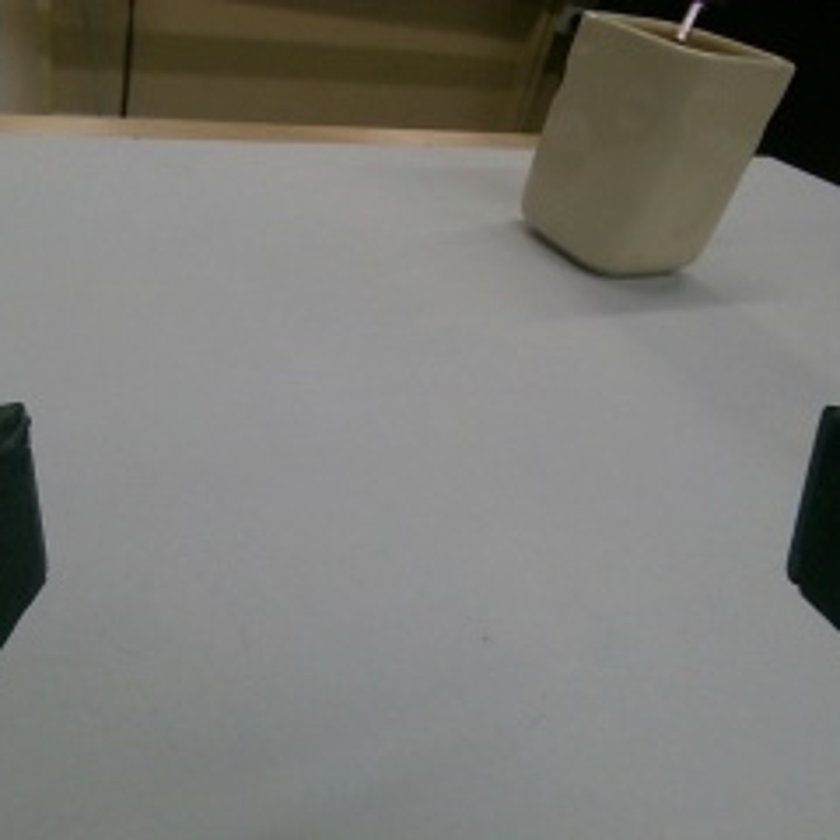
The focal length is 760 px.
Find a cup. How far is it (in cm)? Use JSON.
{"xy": [649, 145], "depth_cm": 34.2}
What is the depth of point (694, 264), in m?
0.43
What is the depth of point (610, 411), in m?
0.28
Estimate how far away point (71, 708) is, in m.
0.15
